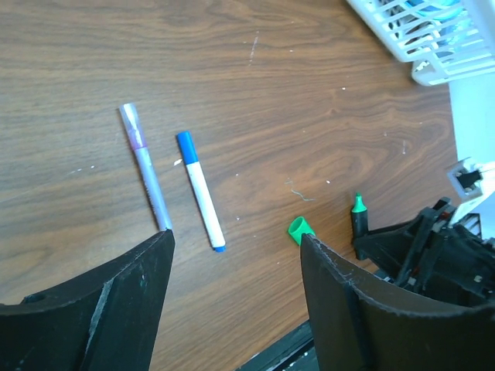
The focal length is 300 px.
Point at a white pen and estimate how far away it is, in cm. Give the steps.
Position in the image: (184, 138)
Edges: (182, 132), (220, 251)
Span in pixels = sqrt((220 - 182)^2 + (251 - 132)^2) = 125 px
Real span: about 12.1 cm
Distance = focal length * real span / span in pixels = 300 * 12.1 / 125 = 29.0 cm
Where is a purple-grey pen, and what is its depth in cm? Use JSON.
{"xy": [128, 110], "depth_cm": 25.0}
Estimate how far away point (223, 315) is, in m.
0.311
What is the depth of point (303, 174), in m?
0.382
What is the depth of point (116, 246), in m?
0.252
